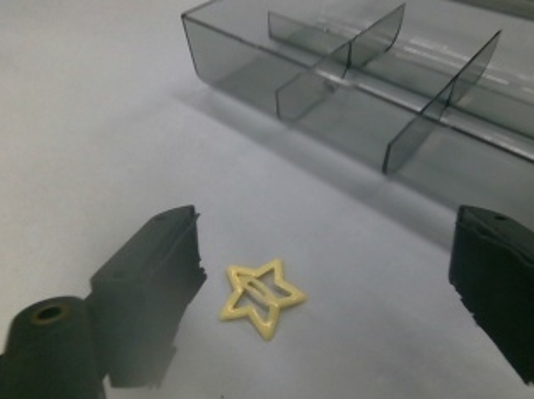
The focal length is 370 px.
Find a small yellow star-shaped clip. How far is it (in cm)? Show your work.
Position in the image: (248, 285)
Edge pixels: (250, 319), (276, 260)
Size in pixels = √((276 − 250)² + (319 − 260)²) = 64 px
Actual size ≈ 2.4 cm
Depth = focal length × actual size / size in pixels = 370 × 2.4 / 64 = 13.9 cm
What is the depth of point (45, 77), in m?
0.23
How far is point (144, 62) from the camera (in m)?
0.24
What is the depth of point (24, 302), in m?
0.13
